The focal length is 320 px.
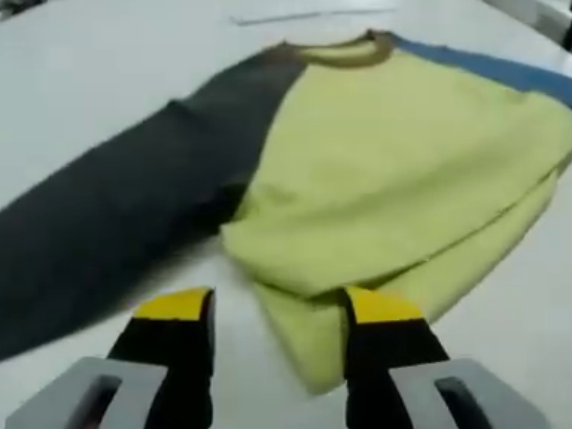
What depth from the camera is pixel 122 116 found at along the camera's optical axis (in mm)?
226

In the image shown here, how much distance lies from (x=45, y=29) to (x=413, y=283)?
0.692 m

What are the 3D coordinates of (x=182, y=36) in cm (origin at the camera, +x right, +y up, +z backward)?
(-12.8, 21.3, -32.6)

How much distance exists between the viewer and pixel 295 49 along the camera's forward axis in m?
0.292

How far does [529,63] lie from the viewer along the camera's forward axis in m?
0.355

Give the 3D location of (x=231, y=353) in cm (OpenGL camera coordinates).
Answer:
(-2.3, -6.3, -12.9)

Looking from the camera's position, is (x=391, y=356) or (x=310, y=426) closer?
(x=391, y=356)

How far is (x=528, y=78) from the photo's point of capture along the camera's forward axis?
1.022 feet

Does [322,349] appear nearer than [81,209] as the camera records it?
Yes

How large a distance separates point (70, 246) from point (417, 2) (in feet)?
2.241

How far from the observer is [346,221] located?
16.3cm

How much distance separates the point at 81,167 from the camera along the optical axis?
0.186 metres

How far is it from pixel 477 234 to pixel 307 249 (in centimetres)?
10.2

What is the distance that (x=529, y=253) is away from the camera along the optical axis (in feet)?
0.523

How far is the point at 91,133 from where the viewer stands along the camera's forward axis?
0.694 ft

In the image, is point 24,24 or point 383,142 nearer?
point 383,142

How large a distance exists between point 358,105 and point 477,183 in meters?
0.113
